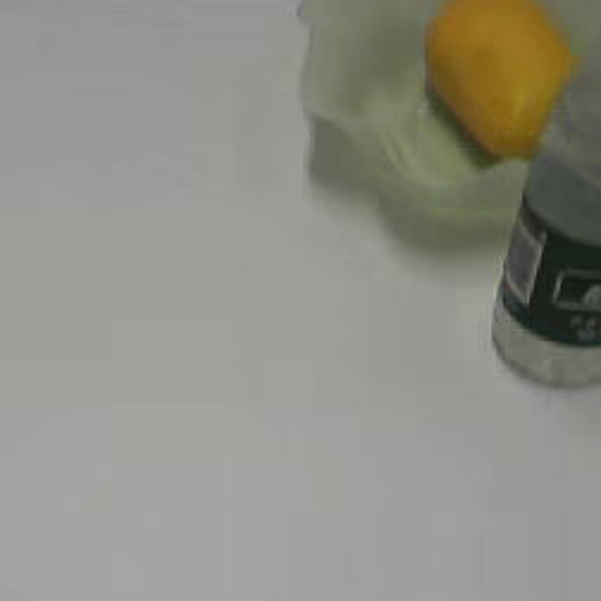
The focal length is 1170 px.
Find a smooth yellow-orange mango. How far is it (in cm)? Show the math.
Location: (494, 51)
Edge pixels: (450, 111), (552, 21)
Size in the image = sqrt((552 - 450)^2 + (111 - 21)^2) = 136 px
Physical size: about 6.4 cm
Depth = focal length * physical size / size in the image = 1170 * 6.4 / 136 = 55.1 cm
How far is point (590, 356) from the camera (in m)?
0.475
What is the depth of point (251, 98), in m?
0.615
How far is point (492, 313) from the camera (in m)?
0.516
